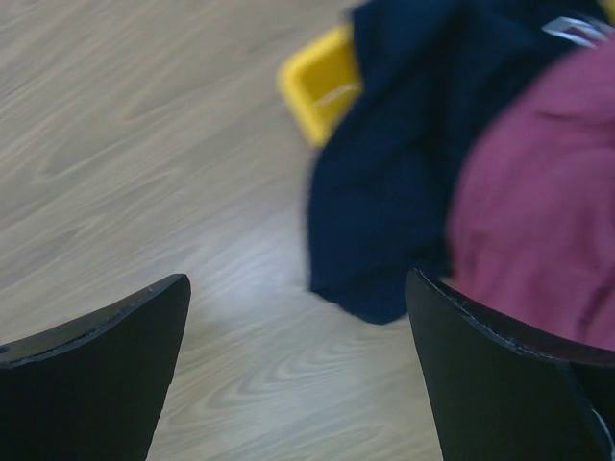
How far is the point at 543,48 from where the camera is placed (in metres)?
0.215

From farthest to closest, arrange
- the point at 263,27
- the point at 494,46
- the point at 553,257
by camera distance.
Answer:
the point at 263,27 > the point at 553,257 > the point at 494,46

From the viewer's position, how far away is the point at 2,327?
0.389 metres

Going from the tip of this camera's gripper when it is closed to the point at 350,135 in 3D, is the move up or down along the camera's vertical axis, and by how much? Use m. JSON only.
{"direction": "up", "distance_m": 0.080}

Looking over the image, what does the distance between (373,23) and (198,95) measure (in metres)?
0.186

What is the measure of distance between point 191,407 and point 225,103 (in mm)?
280

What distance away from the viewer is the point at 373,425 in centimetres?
31.3

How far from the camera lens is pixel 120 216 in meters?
0.363

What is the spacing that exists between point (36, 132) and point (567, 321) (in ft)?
1.600

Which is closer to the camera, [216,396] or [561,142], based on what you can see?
[561,142]

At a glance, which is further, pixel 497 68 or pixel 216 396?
pixel 216 396

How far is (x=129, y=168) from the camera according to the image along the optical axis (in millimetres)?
362

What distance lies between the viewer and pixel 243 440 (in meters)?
0.336

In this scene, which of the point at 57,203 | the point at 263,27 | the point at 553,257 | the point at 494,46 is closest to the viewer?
the point at 494,46

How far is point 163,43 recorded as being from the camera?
357 millimetres

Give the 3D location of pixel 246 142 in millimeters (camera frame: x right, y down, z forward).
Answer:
(-56, -81, 339)

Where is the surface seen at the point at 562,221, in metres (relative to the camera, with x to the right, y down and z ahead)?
(0.143, -0.007, 0.213)

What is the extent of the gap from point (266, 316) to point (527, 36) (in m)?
0.271

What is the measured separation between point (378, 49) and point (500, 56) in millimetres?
69

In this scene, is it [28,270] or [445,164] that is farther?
[28,270]

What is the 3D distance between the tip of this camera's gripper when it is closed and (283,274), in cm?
18.3

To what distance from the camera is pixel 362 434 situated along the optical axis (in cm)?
31.4

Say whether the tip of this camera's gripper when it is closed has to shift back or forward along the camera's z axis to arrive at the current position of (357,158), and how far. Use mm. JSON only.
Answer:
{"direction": "forward", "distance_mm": 92}

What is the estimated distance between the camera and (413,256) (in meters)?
0.243

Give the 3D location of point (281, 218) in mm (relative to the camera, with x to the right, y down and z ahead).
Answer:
(-25, -13, 332)

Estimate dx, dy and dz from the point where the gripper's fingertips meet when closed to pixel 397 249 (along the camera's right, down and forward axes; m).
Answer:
(0.061, -0.009, 0.092)

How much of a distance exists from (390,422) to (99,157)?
361mm
